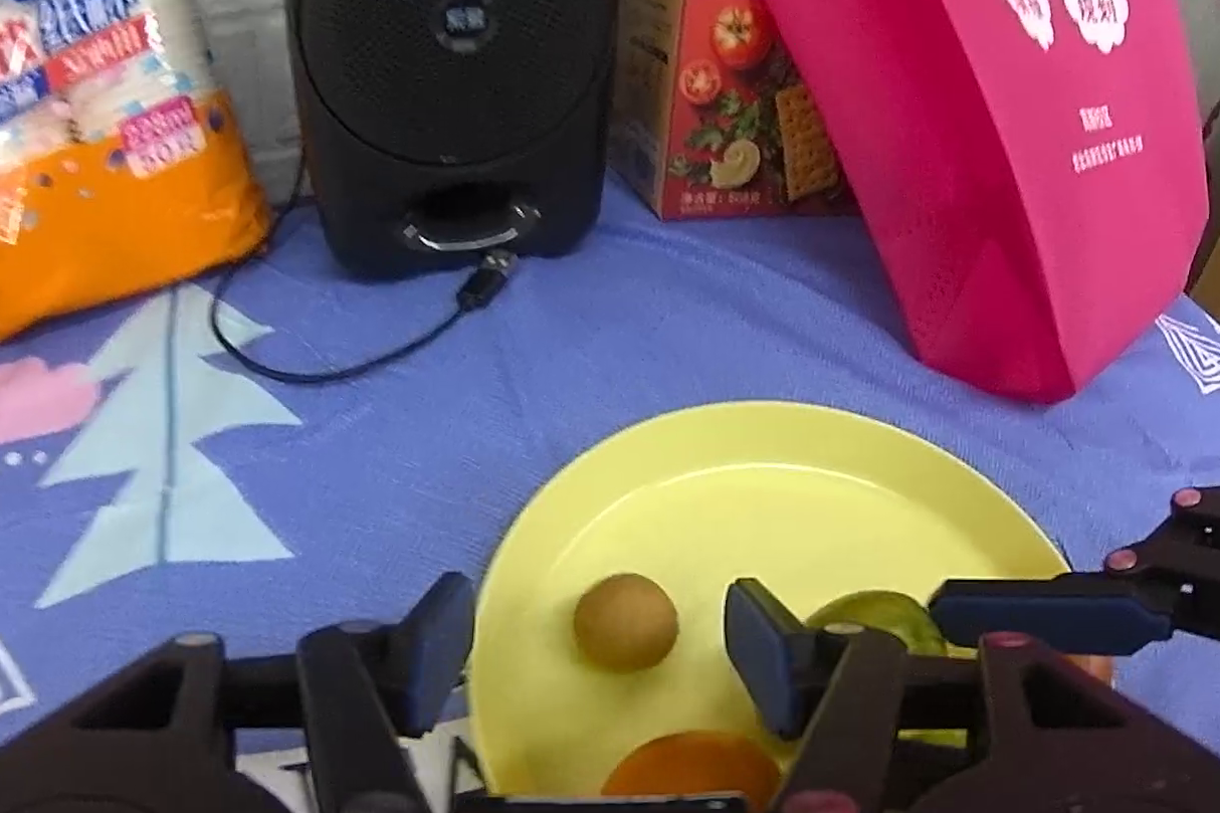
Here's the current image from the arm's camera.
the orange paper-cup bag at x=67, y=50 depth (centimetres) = 21.5
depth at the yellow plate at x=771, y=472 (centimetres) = 24.3
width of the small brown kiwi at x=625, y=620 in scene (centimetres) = 2.7
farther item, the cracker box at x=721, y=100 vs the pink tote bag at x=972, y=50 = cracker box
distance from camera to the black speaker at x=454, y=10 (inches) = 9.4
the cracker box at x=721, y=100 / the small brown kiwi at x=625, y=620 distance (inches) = 9.5
